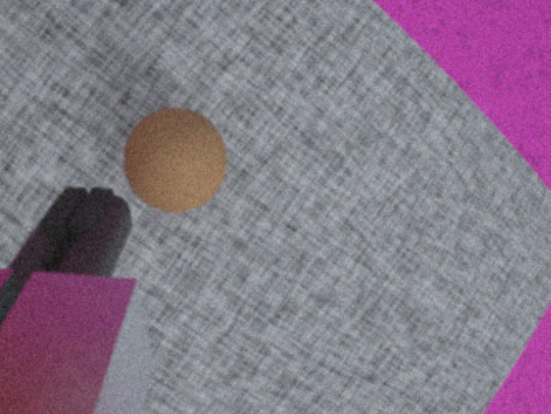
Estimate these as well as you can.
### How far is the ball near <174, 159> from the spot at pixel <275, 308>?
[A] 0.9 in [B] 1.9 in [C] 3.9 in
[C]

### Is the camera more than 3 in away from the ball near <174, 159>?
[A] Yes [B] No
[A]

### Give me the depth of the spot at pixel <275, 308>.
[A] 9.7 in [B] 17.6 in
[A]

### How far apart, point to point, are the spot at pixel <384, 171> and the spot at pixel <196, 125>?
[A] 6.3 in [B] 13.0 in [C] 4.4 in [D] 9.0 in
[C]

